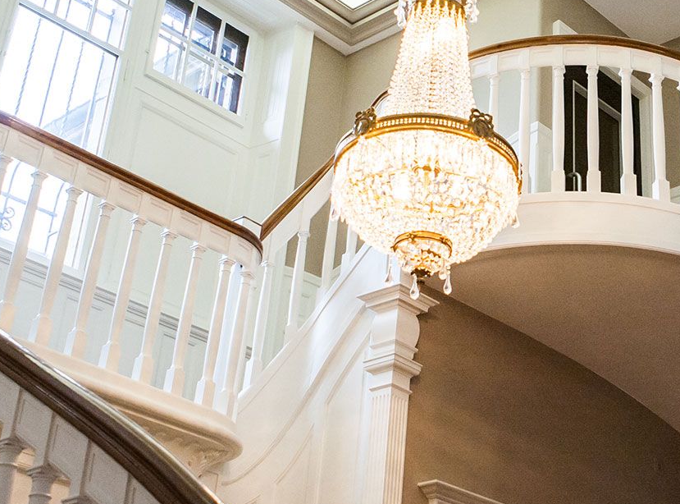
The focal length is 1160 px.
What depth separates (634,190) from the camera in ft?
16.6

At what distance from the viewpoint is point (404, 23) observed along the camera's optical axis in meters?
4.28

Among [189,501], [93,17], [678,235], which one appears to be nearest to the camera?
[189,501]

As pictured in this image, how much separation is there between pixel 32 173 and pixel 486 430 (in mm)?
3301

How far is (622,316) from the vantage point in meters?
5.55

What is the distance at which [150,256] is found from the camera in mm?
7605

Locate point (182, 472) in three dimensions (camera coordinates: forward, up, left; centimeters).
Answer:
(210, -39, 28)

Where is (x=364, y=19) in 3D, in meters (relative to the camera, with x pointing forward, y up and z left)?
(9.00, 1.83, -0.19)

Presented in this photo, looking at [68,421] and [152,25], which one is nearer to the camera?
[68,421]

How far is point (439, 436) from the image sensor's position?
17.0ft

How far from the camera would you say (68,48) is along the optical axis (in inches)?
305

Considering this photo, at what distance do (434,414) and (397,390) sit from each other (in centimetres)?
28

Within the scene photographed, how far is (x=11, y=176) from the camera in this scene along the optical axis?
23.4 ft

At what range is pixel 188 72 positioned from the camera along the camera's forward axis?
27.8 ft

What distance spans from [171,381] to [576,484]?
7.07ft

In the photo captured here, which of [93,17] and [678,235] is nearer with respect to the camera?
[678,235]

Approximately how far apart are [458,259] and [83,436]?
2.03m

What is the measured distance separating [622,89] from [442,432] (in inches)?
69.1

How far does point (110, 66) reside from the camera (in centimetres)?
796

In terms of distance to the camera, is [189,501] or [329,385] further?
[329,385]

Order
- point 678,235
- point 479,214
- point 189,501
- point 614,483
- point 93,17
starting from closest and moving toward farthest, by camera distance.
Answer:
point 189,501, point 479,214, point 678,235, point 614,483, point 93,17

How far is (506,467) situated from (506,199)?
180 centimetres

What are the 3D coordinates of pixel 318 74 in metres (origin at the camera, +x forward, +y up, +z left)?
(8.95, 1.39, 0.17)
